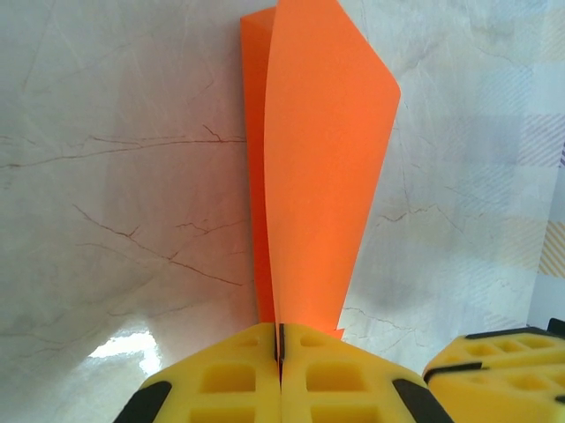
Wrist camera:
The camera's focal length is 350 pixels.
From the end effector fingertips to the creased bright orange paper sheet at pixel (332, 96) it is 9.6 centimeters.
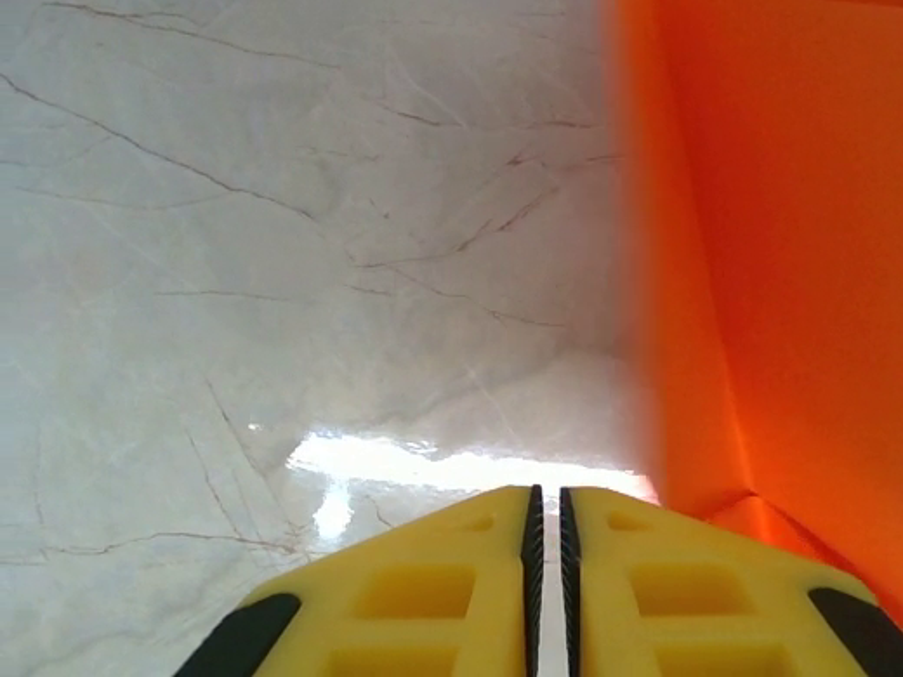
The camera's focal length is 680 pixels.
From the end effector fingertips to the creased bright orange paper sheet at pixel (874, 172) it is 9.0 centimeters.
